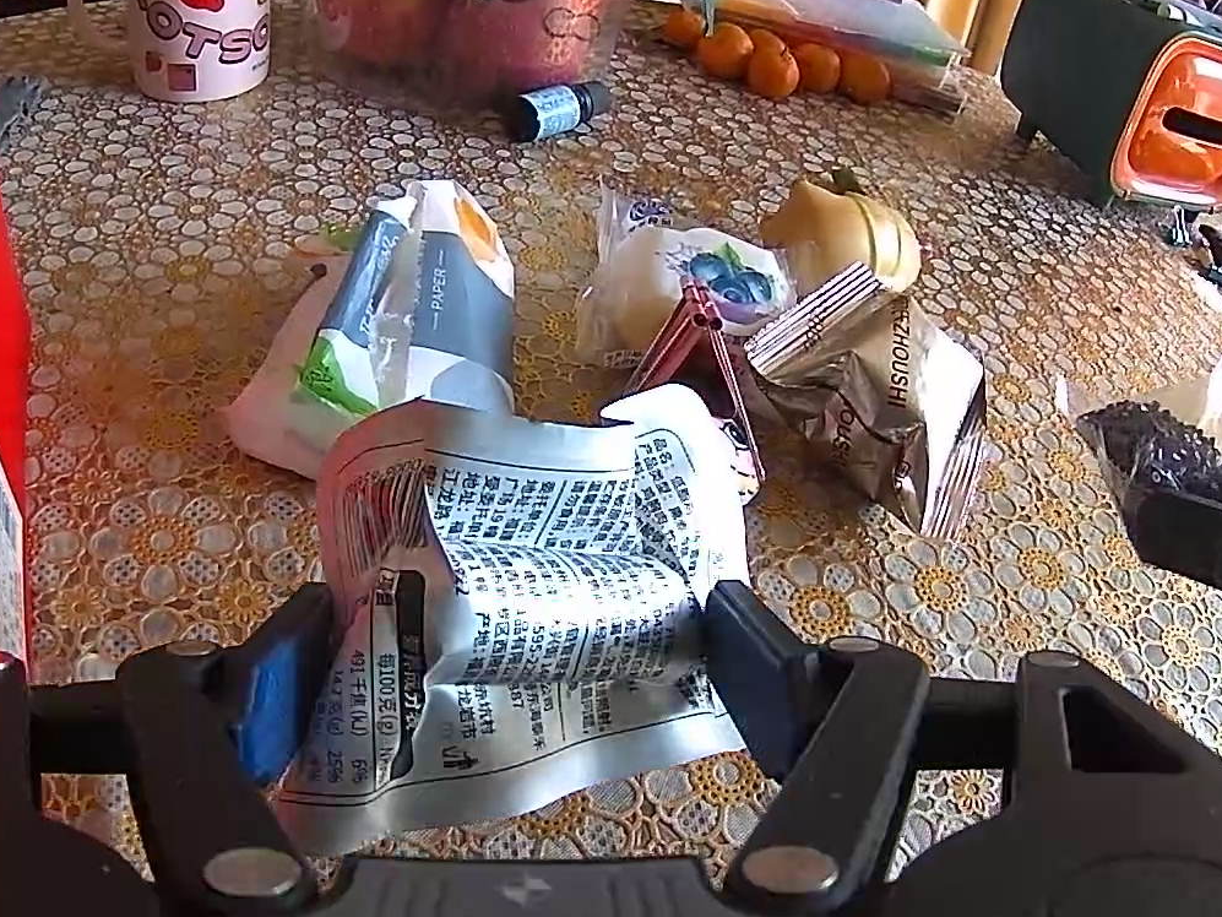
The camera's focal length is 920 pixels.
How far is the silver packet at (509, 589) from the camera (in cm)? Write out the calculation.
Actual span ~ 5.9 cm
Opposite edges: (499, 413), (523, 813)
Apparent span = sqrt((523 - 499)**2 + (813 - 413)**2) = 401 px
Distance = focal length * actual span / apparent span = 920 * 5.9 / 401 = 13.5 cm
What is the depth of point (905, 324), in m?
0.292
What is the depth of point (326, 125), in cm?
45.0
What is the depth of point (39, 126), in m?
0.423
